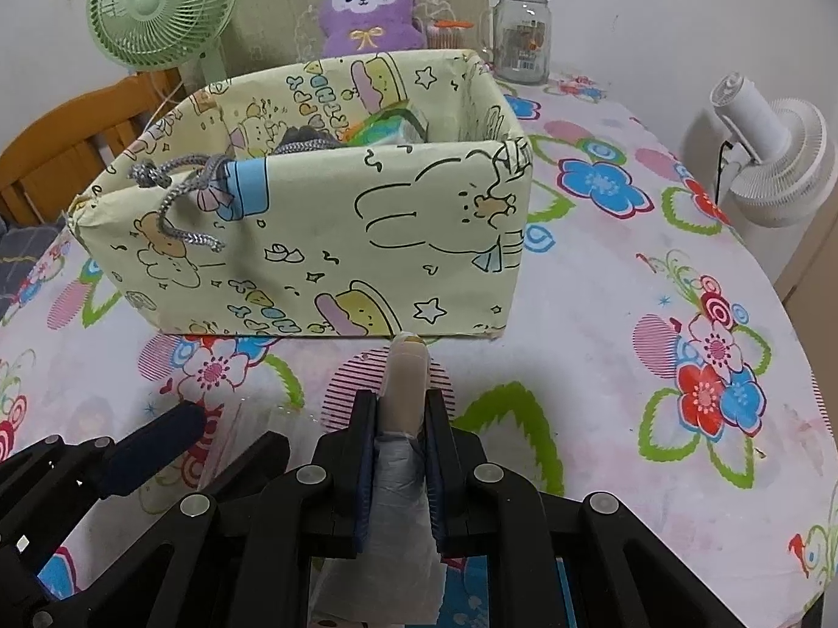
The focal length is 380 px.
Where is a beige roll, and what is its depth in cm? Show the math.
Position in the image: (407, 378)
Opposite edges: (382, 381), (427, 388)
Size in pixels = sqrt((427 - 382)**2 + (388 - 381)**2) = 46 px
Actual size ~ 1.4 cm
Distance from the camera = focal length * actual size / size in pixels = 380 * 1.4 / 46 = 11.6 cm
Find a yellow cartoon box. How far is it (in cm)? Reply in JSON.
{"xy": [339, 232], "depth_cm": 12.3}
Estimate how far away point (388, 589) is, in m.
0.084
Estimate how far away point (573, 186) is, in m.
0.250
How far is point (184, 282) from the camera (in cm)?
14.8
